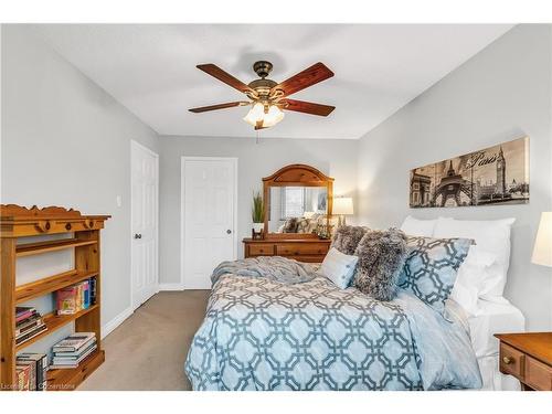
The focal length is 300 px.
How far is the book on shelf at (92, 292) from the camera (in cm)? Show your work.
Edge pixels: (91, 277), (93, 304)
Physical span ≈ 22.9 cm
Span in pixels = √((93 - 91)² + (304 - 277)²) = 27 px
Depth = focal length · physical span / span in pixels = 300 · 22.9 / 27 = 254.4 cm
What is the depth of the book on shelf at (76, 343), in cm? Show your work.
Edge pixels: (52, 351), (95, 333)
Physical span ≈ 35.5 cm
Span in pixels = √((95 - 52)² + (351 - 333)²) = 47 px
Depth = focal length · physical span / span in pixels = 300 · 35.5 / 47 = 226.6 cm
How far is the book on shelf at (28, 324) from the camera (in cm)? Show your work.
Edge pixels: (15, 331), (44, 322)
Physical span ≈ 17.6 cm
Span in pixels = √((44 - 15)² + (331 - 322)²) = 30 px
Depth = focal length · physical span / span in pixels = 300 · 17.6 / 30 = 176.0 cm
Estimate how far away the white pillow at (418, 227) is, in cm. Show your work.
Edge pixels: (401, 224), (434, 229)
Physical span ≈ 29.5 cm
Span in pixels = √((434 - 401)² + (229 - 224)²) = 33 px
Depth = focal length · physical span / span in pixels = 300 · 29.5 / 33 = 268.2 cm
